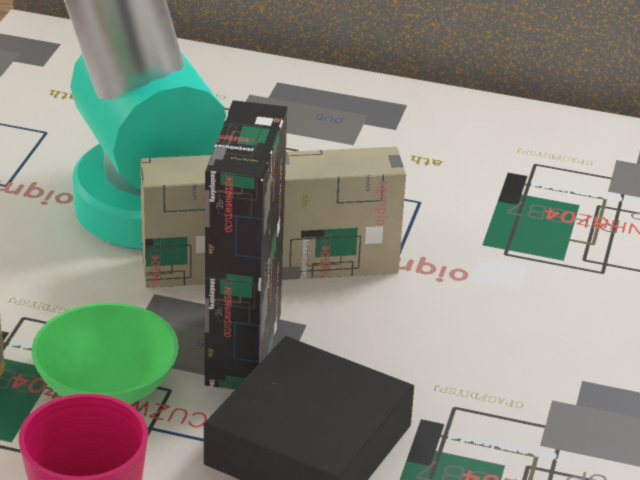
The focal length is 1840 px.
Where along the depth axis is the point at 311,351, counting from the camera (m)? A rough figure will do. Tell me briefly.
The point at 311,351 sits 1.2 m from the camera.
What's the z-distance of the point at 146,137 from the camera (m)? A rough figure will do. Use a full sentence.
The distance from the camera to the point at 146,137 is 1.3 m.
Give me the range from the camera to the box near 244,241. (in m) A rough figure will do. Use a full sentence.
The estimated depth of the box near 244,241 from the camera is 1.2 m.
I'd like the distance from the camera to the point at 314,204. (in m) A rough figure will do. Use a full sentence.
The estimated depth of the point at 314,204 from the camera is 1.3 m.
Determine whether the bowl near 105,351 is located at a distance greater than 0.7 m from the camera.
Yes.
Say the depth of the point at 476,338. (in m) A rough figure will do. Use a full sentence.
As far as I can tell, the point at 476,338 is 1.3 m from the camera.
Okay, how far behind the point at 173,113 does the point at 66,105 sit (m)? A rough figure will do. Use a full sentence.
With the point at 173,113 set to zero depth, the point at 66,105 sits at 0.2 m.
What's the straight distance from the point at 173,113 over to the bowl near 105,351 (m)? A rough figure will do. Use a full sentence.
Measured in 3D, the distance from the point at 173,113 to the bowl near 105,351 is 0.2 m.
